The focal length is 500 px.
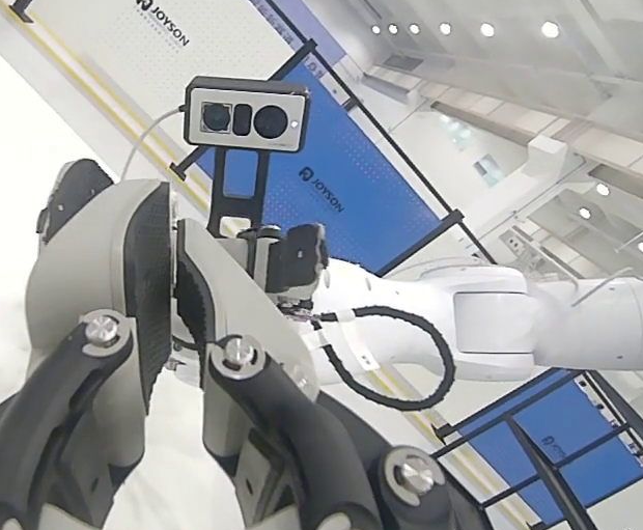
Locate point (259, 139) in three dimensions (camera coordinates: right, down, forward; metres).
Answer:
(-0.032, -0.067, 0.265)

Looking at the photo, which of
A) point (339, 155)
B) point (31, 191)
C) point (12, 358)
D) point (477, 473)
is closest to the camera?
point (12, 358)

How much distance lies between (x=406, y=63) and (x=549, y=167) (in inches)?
105.68

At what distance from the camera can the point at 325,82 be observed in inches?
119.61

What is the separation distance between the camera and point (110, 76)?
8.788 ft

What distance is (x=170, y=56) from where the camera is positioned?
2694 millimetres

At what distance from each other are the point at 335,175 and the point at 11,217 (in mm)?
2915

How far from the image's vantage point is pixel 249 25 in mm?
2706

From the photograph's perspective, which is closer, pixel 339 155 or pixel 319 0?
pixel 339 155

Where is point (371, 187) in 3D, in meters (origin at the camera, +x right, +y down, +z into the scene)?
(0.311, -0.495, 3.312)

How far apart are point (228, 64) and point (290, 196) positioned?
925mm

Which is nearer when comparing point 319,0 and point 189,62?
point 189,62

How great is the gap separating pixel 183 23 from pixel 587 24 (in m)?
5.268

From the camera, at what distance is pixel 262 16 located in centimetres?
270.0

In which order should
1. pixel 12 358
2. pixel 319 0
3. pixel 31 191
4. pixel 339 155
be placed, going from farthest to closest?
1. pixel 319 0
2. pixel 339 155
3. pixel 31 191
4. pixel 12 358

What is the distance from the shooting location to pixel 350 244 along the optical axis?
3499mm

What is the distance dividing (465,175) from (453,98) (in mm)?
1420

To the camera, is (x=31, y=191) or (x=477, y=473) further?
(x=477, y=473)

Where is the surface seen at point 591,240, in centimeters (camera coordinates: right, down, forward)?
(311.6, -31.2, 676.2)

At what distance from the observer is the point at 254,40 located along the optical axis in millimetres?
2755

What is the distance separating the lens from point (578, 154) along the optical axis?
6.426m

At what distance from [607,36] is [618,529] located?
16.246 ft

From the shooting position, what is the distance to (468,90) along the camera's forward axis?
7395 mm
